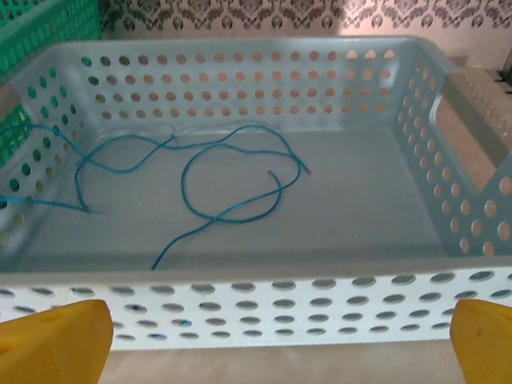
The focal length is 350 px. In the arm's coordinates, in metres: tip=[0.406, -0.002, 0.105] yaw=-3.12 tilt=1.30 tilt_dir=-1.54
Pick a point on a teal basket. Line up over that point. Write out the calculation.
Teal basket: pixel (49, 8)
Going straight down, the gripper lands: below the picture
Gap right in the picture ≈ -0.173 m
Gap up in the picture ≈ 0.238 m
Picture right, in the arm's axes = (cos(yaw), sin(yaw)) = (cos(-3.12), sin(-3.12)) = (-1.000, -0.022)
Picture up, in the arm's axes = (-sin(yaw), cos(yaw)) = (0.022, -1.000)
Move = gap right · picture right + gap up · picture up = -0.173 · (-1.000, -0.022) + 0.238 · (0.022, -1.000) = (0.178, -0.234) m
Goal = tip + move = (0.406, -0.002) + (0.178, -0.234) = (0.584, -0.236) m
Length of the move = √(0.178² + (-0.234)²) = 0.294 m
Lined up before the move (within 0.02 m)? 0.294 ≥ 0.02, so no
